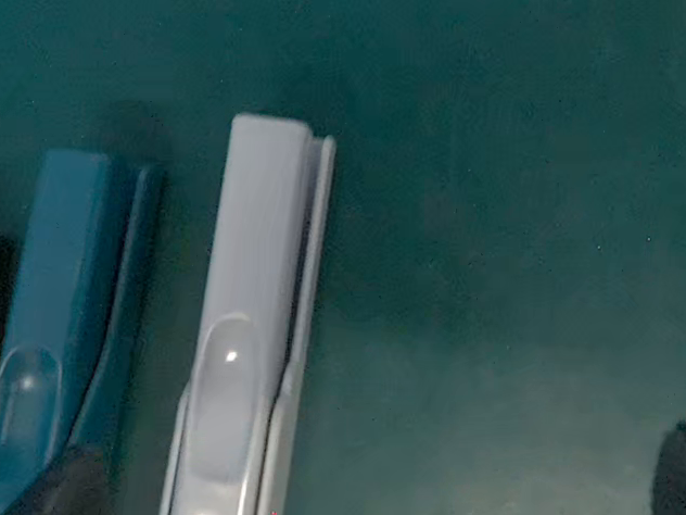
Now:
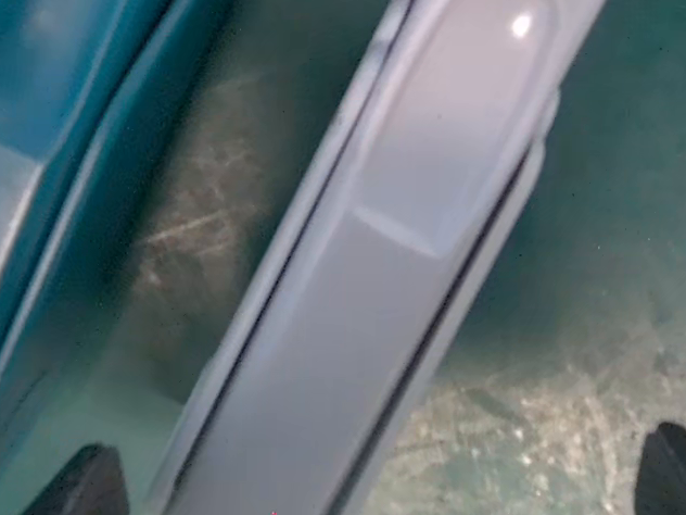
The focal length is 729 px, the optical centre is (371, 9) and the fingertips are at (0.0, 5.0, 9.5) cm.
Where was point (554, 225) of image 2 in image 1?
[345, 449]
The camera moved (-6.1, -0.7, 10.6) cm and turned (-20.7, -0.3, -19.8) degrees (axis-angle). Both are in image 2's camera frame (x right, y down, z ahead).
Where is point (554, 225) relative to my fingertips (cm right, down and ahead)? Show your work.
Match in image 1: (345, 449)
Lens distortion: small
With the camera's turn undone = (345, 449) rotated by (20.7, 0.3, 19.8) degrees = (265, 119)
Shift in x = 265 - 554 = -289 px
Pixels from centre = 265 - 371 = -106 px
Depth = (focal length * move right - pixels from centre * move ahead) / shift = (729 * (-6.1) - (-106) * 10.6) / (-289) = (-4446.9 - (-1123.6)) / (-289) = -3323.3 / (-289) = 11.5 cm
Right of the camera ≈ 2.9 cm
Down from the camera ≈ 3.2 cm
From the fingertips = (right, down, depth) - fingertips = (2.9, 3.2, 11.5) - (0.0, 5.0, 9.5) = (2.9, -1.8, 2.0) cm
Between the fingers? no
